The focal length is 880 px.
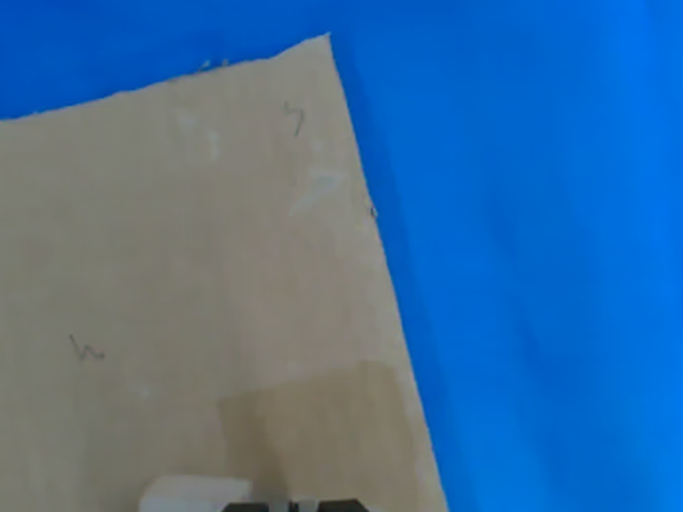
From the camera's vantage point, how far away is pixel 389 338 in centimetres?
29.5

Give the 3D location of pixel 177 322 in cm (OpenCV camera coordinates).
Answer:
(-5.5, 2.2, 29.5)

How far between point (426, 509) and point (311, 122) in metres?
0.13

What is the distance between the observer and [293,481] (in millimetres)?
292

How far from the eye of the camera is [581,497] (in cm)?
29.4

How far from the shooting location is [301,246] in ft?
0.97

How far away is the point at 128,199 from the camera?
11.74 inches

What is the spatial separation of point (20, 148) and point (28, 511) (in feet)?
0.40

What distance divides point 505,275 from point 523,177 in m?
0.03

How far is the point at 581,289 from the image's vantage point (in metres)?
0.30

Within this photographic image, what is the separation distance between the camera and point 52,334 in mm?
295

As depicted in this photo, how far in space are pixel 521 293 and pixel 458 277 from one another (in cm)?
2.1

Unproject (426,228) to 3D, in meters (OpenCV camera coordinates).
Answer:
(0.029, -0.009, 0.300)

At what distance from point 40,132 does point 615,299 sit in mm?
201

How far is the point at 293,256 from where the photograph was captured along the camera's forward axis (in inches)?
11.67

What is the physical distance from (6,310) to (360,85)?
0.466 feet

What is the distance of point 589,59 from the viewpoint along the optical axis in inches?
11.93

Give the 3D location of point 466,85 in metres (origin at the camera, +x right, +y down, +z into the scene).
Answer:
(0.042, -0.057, 0.303)
